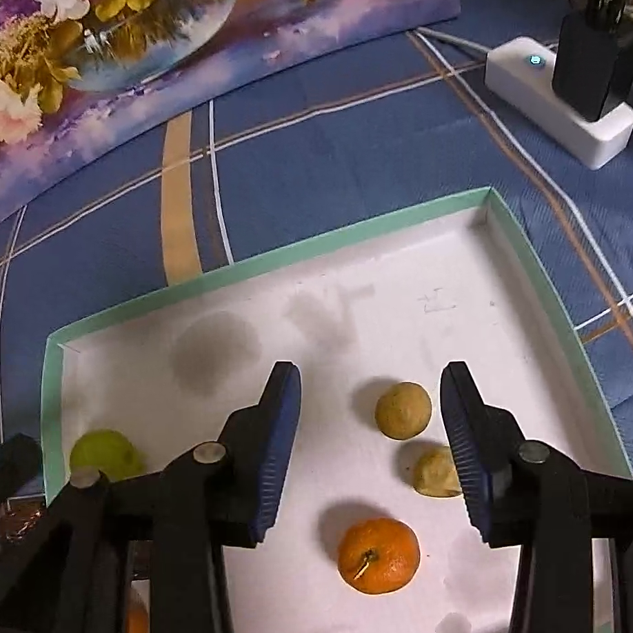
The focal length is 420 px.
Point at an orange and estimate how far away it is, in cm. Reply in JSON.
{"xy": [378, 551], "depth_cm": 13.9}
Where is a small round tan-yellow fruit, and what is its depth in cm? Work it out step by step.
Pixel: (401, 415)
Opposite edges: (380, 431), (426, 392)
Span in the image = √((426 − 380)² + (431 − 392)²) = 60 px
True span ≈ 2.6 cm
Depth = focal length × true span / span in the image = 420 × 2.6 / 60 = 18.2 cm
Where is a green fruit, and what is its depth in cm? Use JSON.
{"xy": [102, 449], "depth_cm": 17.0}
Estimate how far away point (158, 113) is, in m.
0.330
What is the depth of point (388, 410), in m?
0.176
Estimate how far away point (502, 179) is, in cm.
25.0
